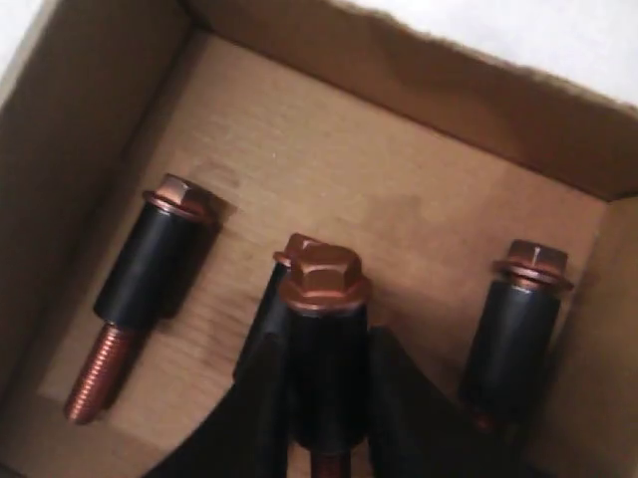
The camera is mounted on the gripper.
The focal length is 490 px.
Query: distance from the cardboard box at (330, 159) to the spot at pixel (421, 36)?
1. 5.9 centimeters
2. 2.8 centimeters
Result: 1
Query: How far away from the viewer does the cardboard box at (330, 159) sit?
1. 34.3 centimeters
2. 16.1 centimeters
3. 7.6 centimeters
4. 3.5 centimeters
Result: 2
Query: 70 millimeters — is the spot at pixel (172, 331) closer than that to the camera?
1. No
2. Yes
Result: 1
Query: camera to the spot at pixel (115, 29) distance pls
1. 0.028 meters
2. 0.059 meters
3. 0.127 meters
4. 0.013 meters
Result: 3
